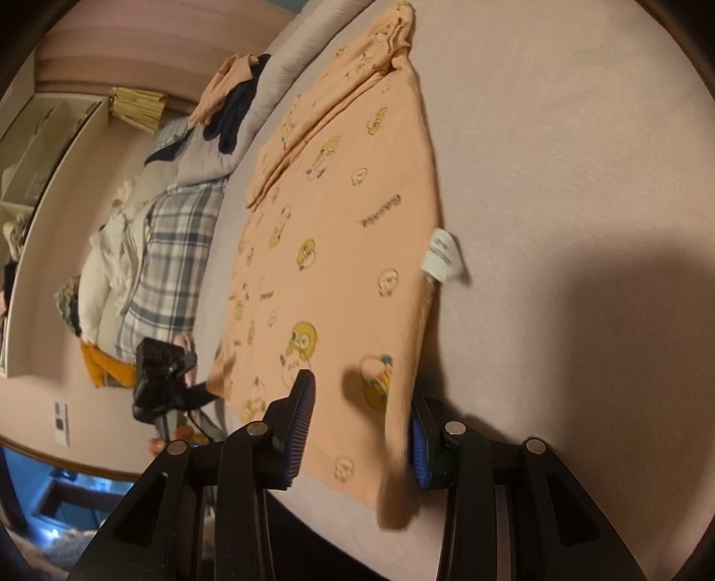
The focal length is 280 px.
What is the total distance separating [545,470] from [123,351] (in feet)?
2.89

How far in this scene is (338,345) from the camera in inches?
4.62

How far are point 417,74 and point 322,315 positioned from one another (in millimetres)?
143

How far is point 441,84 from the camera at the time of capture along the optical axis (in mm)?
96

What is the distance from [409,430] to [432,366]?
23mm

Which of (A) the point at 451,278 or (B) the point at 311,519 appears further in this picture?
(B) the point at 311,519

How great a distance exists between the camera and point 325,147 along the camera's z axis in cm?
17.0

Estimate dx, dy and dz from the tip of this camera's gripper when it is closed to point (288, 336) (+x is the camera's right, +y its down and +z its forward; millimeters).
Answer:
(-41, -16, 28)

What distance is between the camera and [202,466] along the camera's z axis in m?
0.06

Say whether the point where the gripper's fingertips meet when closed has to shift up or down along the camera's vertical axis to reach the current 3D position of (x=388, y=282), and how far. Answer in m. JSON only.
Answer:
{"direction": "up", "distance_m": 0.043}

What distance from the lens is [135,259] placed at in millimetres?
590

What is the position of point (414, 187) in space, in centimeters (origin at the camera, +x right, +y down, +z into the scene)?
(2.2, -4.3, 9.6)

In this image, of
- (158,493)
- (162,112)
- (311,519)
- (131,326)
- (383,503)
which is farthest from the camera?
(162,112)

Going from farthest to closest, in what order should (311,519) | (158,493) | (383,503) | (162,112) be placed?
(162,112) → (311,519) → (383,503) → (158,493)

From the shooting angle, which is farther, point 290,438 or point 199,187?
point 199,187

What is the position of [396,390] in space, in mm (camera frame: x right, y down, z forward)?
(13, 29, 86)

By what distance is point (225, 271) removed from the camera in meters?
0.40

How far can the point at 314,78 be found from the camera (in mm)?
278

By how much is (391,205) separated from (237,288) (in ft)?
0.76

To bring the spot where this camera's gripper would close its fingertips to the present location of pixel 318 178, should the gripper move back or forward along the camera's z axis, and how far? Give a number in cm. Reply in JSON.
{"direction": "forward", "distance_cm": 3.7}

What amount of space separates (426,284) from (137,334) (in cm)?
75.3

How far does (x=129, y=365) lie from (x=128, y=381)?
0.161 ft

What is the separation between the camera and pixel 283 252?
18.7cm

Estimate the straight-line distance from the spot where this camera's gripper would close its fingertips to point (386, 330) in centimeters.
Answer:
4.4

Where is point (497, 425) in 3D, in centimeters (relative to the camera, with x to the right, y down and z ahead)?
(4.1, 3.6, 6.5)

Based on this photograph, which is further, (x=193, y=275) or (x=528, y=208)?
(x=193, y=275)

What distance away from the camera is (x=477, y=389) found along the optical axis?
0.241 ft
